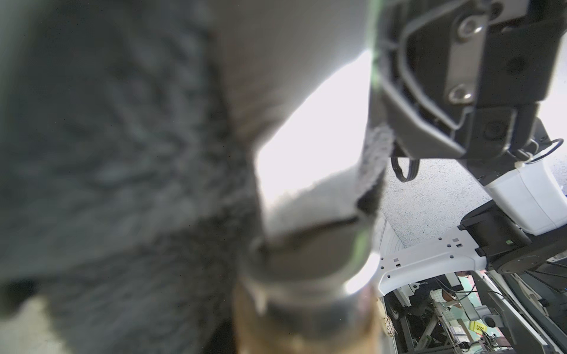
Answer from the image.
I need to know: is the spot at pixel <480, 316> over 140 cm from the camera? Answer in JSON. Answer: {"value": false}
Measure how far the spot at pixel <392, 203> and the spot at pixel <425, 269> are from each other. I need it in centimeters. Answer in JSON. Answer: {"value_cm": 34.7}
How far is it from the spot at pixel <420, 200> over to the spot at pixel <433, 219>? I need it in centimeters. Answer in JSON. Answer: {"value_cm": 7.7}
Say the depth of the spot at pixel <420, 200>. I need it in centimeters. Answer in JSON. Answer: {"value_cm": 63.4}
Can you measure the spot at pixel <395, 237> to the spot at pixel <480, 316>? I need it in centimeters. Answer in JSON. Answer: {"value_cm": 32.4}
Given 140 cm, is the spot at pixel <395, 237> nearer the camera than that? Answer in JSON. Answer: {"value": true}
the depth at the spot at pixel <412, 215>? I need it in centimeters. Answer in JSON. Answer: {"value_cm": 65.8}
